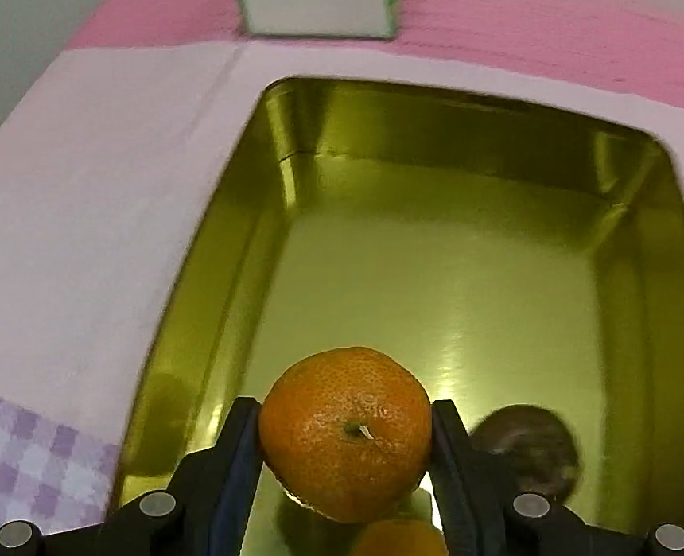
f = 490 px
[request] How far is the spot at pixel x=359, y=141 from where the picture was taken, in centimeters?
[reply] It's roughly 22 centimeters from the lens.
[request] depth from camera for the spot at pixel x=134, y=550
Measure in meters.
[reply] It's 0.06 meters away.
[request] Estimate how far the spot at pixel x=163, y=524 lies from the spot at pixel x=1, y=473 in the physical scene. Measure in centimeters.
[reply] Roughly 15 centimeters.
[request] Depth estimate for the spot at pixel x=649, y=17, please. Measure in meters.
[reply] Maybe 0.30 meters.
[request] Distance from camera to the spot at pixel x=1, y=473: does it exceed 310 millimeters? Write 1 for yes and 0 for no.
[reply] 0
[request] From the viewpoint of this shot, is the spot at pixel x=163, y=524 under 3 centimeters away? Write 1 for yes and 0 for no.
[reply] 0
